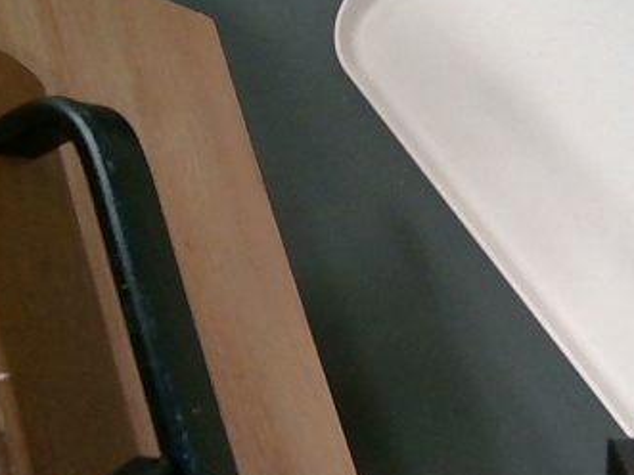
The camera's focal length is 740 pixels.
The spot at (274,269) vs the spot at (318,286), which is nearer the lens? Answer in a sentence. That's the spot at (274,269).
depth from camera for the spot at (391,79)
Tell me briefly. Approximately 41.4 centimeters.
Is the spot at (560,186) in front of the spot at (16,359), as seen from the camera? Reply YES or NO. NO
